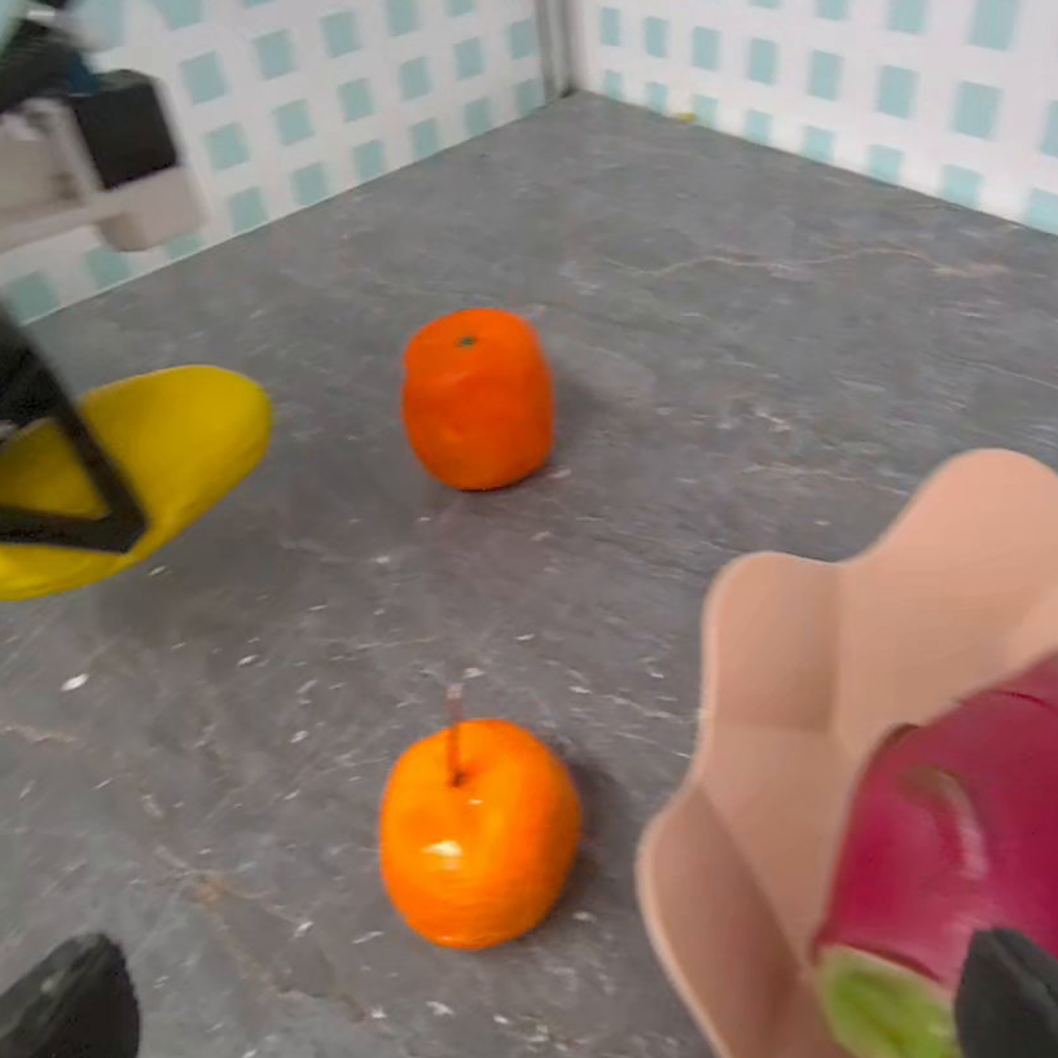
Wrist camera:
1. Check whether the width of the larger orange @ (483, 811) is under 0.03 meters.
no
2. Roughly how far is the larger orange @ (483, 811) from the dragon fruit @ (1045, 816) in the actual scene? (in metres) Digits only.
0.140
3. Which one is more distant from the lens: the dragon fruit @ (1045, 816) or the larger orange @ (483, 811)?
larger orange
